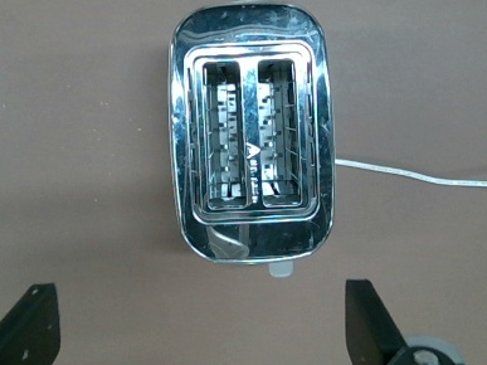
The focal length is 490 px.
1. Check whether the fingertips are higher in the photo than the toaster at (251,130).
No.
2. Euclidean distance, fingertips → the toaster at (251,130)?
Something like 30.2 cm.
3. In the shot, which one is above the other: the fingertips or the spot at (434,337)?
In the shot, the fingertips are above the spot at (434,337).
